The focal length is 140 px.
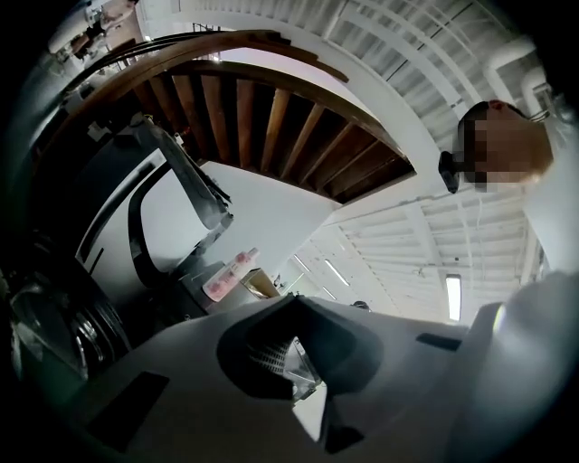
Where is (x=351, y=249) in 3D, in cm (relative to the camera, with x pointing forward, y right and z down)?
(286.7, 135.3, 40.6)

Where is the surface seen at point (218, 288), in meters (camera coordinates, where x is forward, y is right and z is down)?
(0.381, -0.228, 0.181)

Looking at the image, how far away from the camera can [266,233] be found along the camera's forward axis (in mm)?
1753

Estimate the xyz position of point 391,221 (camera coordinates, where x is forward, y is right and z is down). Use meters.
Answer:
(1.671, 1.427, -0.141)

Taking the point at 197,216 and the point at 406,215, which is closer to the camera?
the point at 197,216

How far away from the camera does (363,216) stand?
5.691 feet

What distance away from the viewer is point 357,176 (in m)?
1.398

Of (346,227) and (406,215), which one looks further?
(346,227)

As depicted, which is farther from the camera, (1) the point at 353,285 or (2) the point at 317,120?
(1) the point at 353,285

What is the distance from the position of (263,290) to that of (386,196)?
1.657m

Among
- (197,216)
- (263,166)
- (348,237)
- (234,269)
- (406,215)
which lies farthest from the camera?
(348,237)

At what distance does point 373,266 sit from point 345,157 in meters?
2.635

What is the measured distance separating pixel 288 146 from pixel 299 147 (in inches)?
4.66

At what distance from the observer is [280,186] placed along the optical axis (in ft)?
6.031

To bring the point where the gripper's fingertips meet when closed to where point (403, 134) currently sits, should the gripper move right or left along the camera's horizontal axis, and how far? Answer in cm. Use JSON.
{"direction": "right", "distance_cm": 86.4}

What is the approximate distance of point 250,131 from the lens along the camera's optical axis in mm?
1143

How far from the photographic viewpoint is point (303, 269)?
5.666 m

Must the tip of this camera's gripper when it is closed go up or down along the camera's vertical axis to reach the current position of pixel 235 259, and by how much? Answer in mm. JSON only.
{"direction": "down", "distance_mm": 40}

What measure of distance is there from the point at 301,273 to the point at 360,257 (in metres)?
3.217

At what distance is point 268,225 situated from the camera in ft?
5.790

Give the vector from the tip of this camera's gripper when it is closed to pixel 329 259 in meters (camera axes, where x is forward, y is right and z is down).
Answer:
(3.948, 1.196, 0.845)

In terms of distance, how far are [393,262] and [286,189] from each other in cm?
237.5

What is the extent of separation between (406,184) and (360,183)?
65.4 centimetres

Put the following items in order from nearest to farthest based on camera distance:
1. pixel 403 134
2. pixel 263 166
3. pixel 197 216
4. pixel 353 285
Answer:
pixel 197 216
pixel 403 134
pixel 263 166
pixel 353 285

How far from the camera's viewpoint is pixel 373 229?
2068 mm

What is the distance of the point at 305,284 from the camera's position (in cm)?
564.0

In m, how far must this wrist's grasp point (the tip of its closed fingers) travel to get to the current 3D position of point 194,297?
0.351
